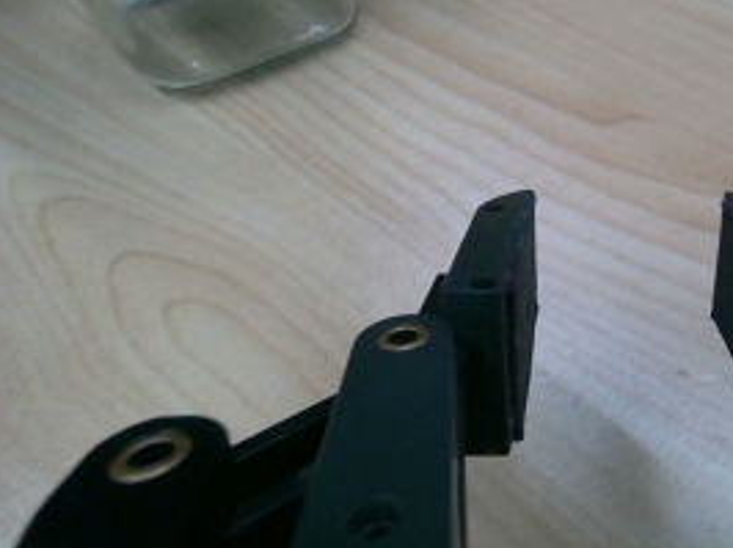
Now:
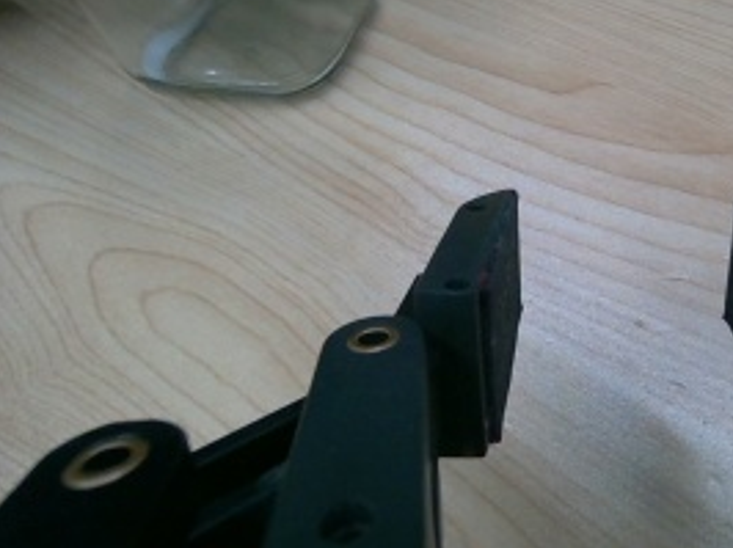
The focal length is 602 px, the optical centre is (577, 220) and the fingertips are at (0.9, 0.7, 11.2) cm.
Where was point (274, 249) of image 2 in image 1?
[305, 265]
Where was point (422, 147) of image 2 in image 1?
[461, 169]
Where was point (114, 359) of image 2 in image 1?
[134, 373]
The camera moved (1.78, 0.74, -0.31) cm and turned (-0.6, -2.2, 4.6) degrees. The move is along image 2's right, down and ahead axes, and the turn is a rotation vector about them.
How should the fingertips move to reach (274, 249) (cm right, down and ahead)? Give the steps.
In image 1: (305, 265)
Lens distortion: small
Corrected for the turn = (305, 265) rotated by (0.6, 2.2, -4.6) degrees = (337, 278)
Disparity in x = 337 - 274 = 63 px
Pixels from centre = 337 - 577 = -240 px
Depth = (focal length * move right - pixels from centre * move ahead) / disparity = (602 * 1.78 - (-240) * (-0.31)) / 63 = (1071.56 - 74.4) / 63 = 997.16 / 63 = 15.8 cm
Right of the camera = (x - centre x) * depth / focal length = (274 - 577) * 15.8 / 602 = -8.0 cm
Down from the camera = (y - centre y) * depth / focal length = (249 - 220) * 15.8 / 602 = 0.8 cm
Offset = (right, down, depth) - fingertips = (-8.0, 0.8, 15.8) - (0.9, 0.7, 11.2) = (-8.9, 0.1, 4.6) cm
Between the fingers? no
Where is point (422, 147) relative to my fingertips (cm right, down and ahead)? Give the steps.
In image 1: (461, 169)
Lens distortion: small
Corrected for the turn = (461, 169) rotated by (0.6, 2.2, -4.6) degrees = (481, 172)
Disparity in x = 481 - 422 = 59 px
Pixels from centre = 481 - 577 = -96 px
Depth = (focal length * move right - pixels from centre * move ahead) / disparity = (602 * 1.78 - (-96) * (-0.31)) / 59 = (1071.56 - 29.76) / 59 = 1041.8 / 59 = 17.7 cm
Right of the camera = (x - centre x) * depth / focal length = (422 - 577) * 17.7 / 602 = -4.6 cm
Down from the camera = (y - centre y) * depth / focal length = (147 - 220) * 17.7 / 602 = -2.1 cm
Offset = (right, down, depth) - fingertips = (-4.6, -2.1, 17.7) - (0.9, 0.7, 11.2) = (-5.5, -2.8, 6.5) cm
Between the fingers? no
